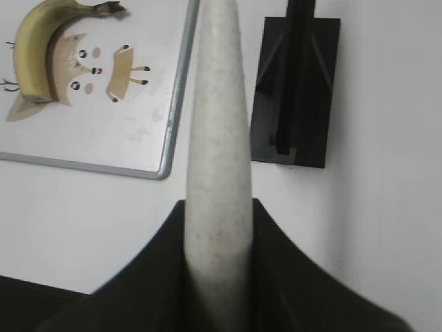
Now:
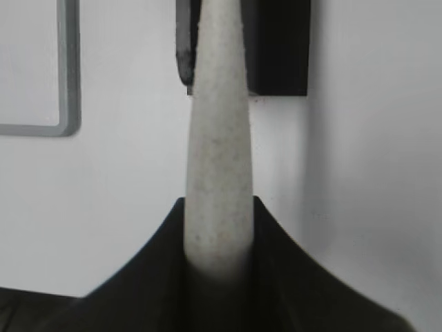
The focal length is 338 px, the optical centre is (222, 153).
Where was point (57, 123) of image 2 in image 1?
[156, 170]
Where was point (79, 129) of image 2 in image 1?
[169, 175]
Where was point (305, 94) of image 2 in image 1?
[323, 167]
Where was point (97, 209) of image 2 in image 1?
hidden
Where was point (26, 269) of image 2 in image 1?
[108, 273]
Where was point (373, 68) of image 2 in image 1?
[368, 155]
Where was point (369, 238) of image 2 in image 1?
[365, 272]
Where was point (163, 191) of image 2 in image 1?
hidden
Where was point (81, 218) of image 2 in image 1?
hidden
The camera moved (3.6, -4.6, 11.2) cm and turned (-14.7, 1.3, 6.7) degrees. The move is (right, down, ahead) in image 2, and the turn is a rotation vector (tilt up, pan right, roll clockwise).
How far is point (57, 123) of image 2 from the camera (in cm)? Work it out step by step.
In image 1: (156, 170)
Lens distortion: small
With the camera's turn undone = (156, 170) rotated by (14.7, -1.3, -6.7) degrees = (144, 91)
Disparity in x = 144 - 57 = 87 px
Pixels from centre = 144 - 222 = -78 px
Depth = (focal length * move right - pixels from centre * move ahead) / disparity = (338 * 3.6 - (-78) * 11.2) / 87 = (1216.8 - (-873.6)) / 87 = 2090.4 / 87 = 24.0 cm
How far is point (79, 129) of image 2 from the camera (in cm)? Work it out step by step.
In image 1: (169, 175)
Lens distortion: small
With the camera's turn undone = (169, 175) rotated by (14.7, -1.3, -6.7) degrees = (158, 94)
Disparity in x = 158 - 79 = 79 px
Pixels from centre = 158 - 222 = -64 px
Depth = (focal length * move right - pixels from centre * move ahead) / disparity = (338 * 3.6 - (-64) * 11.2) / 79 = (1216.8 - (-716.8)) / 79 = 1933.6 / 79 = 24.5 cm
